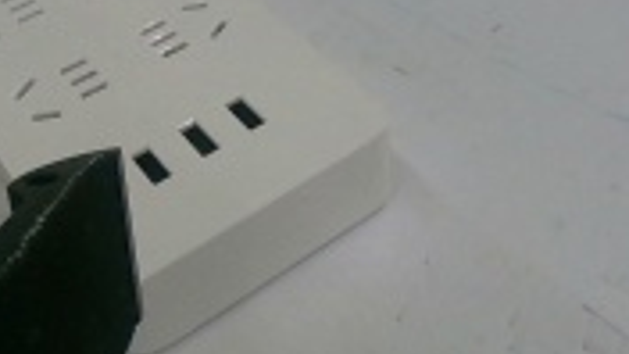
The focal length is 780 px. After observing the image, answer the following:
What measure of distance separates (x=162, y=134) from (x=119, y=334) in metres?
0.10

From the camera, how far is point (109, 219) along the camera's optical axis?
4.13 inches

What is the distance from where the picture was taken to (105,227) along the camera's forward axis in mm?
103

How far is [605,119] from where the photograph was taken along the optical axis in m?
0.23

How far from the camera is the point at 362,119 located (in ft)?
0.66

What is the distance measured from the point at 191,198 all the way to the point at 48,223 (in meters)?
0.10

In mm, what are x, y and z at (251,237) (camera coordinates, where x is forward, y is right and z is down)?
(188, -15, 15)

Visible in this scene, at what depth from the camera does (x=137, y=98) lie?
21.3 cm

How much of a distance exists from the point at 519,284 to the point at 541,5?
118mm

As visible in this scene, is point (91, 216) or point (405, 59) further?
point (405, 59)

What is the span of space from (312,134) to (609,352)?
91mm

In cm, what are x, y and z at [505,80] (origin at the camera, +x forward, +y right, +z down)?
(24.9, 6.2, -3.1)

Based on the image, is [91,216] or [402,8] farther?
[402,8]

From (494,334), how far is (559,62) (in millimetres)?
106

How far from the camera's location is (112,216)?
0.11 meters

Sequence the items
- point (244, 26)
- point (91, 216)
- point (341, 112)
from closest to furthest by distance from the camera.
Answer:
1. point (91, 216)
2. point (341, 112)
3. point (244, 26)

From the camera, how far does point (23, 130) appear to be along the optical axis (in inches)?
8.20

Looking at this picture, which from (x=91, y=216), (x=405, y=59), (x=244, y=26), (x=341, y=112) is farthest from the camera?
(x=405, y=59)

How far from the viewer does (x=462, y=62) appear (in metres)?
0.26

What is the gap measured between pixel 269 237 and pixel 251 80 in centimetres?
4.6

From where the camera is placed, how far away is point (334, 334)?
0.636 ft

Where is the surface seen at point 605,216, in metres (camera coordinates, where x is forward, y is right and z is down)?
(0.211, 0.081, 0.011)
